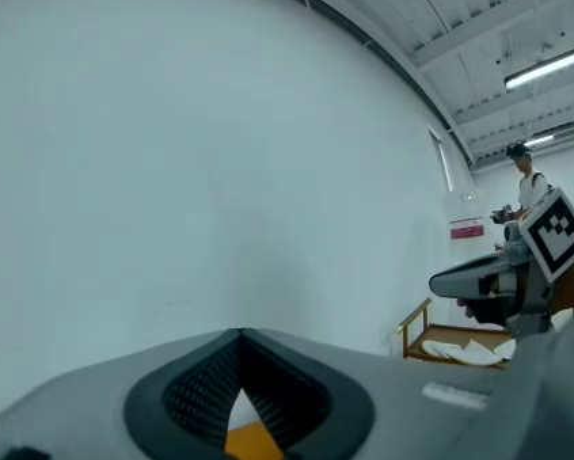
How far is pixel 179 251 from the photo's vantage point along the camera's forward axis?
0.389 m

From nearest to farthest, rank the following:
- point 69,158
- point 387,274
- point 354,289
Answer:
point 69,158 < point 354,289 < point 387,274

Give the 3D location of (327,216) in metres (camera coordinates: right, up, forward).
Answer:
(0.134, 0.044, 0.684)

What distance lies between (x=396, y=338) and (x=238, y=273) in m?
0.893

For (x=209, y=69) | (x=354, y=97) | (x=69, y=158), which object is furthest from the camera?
(x=354, y=97)

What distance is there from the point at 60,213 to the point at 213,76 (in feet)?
1.821

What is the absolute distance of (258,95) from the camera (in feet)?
1.936

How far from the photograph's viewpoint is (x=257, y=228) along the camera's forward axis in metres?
0.515

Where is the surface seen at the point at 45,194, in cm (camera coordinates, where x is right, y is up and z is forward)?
(-46.5, 7.3, 22.3)

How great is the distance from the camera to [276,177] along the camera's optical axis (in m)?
0.577

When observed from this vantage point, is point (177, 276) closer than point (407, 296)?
Yes

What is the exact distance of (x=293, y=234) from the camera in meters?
0.585

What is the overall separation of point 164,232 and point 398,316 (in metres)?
1.041

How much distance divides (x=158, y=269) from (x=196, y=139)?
1.072 feet

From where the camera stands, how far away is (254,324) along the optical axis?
47.4cm

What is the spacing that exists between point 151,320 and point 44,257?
0.256 metres

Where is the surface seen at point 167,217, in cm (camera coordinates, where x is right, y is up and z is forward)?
(-25.0, 2.7, 38.2)

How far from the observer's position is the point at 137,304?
12.60 inches

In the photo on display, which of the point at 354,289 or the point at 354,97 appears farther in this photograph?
the point at 354,97

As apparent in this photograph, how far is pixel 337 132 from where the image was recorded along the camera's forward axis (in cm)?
80.8

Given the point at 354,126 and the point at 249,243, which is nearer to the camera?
the point at 249,243

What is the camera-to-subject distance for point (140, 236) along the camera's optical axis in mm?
342

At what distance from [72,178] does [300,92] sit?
793 mm
